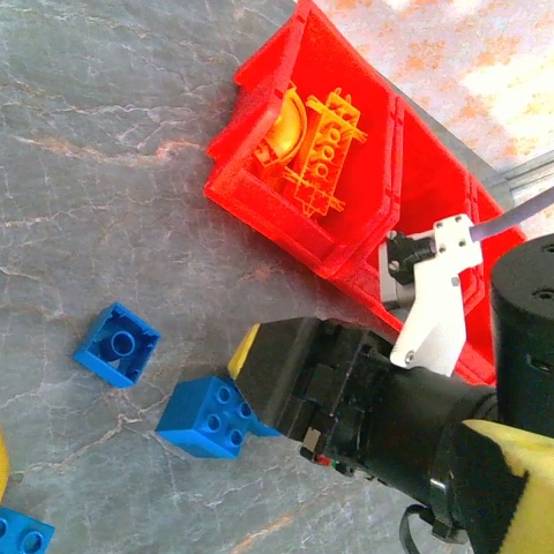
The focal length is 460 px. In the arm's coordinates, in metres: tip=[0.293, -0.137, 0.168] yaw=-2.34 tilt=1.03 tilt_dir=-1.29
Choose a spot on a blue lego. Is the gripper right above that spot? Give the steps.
Blue lego: pixel (115, 349)
Going straight down, the gripper lands at: (12, 456)
Offset right in the image ~ 0.040 m
Offset up in the image ~ 0.053 m
Image right, in the arm's axes = (cos(yaw), sin(yaw)) = (cos(-2.34), sin(-2.34)) = (-0.696, -0.718)
Image up, in the arm's axes = (-sin(yaw), cos(yaw)) = (0.718, -0.696)
Move = offset right * image right + offset up * image up = 0.040 * (-0.696, -0.718) + 0.053 * (0.718, -0.696) = (0.010, -0.066) m
Goal = tip + move = (0.293, -0.137) + (0.010, -0.066) = (0.303, -0.203) m
Distance to move = sqrt(0.010**2 + (-0.066)**2) = 0.067 m
Lined up (within 0.02 m)? 0.067 >= 0.02, so no
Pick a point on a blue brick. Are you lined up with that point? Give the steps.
Blue brick: pixel (208, 418)
Going straight down, the gripper lands at: (12, 456)
Offset right in the image ~ 0.080 m
Offset up in the image ~ 0.018 m
Image right, in the arm's axes = (cos(yaw), sin(yaw)) = (cos(-2.34), sin(-2.34)) = (-0.696, -0.718)
Image up, in the arm's axes = (-sin(yaw), cos(yaw)) = (0.718, -0.696)
Move = offset right * image right + offset up * image up = 0.080 * (-0.696, -0.718) + 0.018 * (0.718, -0.696) = (-0.043, -0.070) m
Goal = tip + move = (0.293, -0.137) + (-0.043, -0.070) = (0.250, -0.207) m
Distance to move = sqrt((-0.043)**2 + (-0.070)**2) = 0.082 m
Lined up (within 0.02 m)? 0.082 >= 0.02, so no
